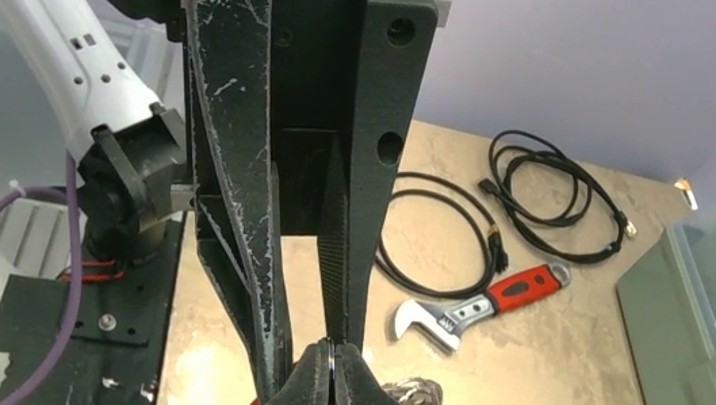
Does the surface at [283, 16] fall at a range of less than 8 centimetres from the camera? no
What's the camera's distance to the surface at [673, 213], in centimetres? It's roughly 86.4 centimetres from the lens.
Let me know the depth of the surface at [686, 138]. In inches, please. Roughly 34.2 inches from the viewpoint.
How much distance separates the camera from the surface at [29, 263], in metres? 0.479 metres.
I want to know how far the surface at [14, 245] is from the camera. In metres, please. I'd estimate 0.485 metres.
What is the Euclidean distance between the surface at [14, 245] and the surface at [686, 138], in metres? I'd say 0.870 metres.
